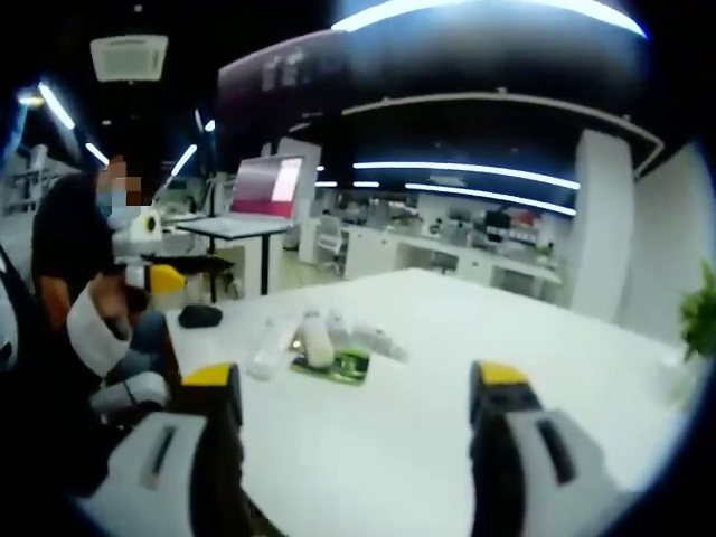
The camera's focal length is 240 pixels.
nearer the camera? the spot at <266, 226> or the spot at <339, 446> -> spot at <339, 446>
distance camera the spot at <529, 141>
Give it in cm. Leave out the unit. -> 244
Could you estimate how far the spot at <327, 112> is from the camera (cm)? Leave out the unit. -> 58
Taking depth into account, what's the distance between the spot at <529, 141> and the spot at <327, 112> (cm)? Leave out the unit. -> 360
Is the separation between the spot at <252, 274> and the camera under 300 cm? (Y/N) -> Y
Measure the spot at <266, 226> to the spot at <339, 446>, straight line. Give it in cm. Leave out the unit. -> 58
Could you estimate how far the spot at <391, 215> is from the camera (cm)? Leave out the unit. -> 497
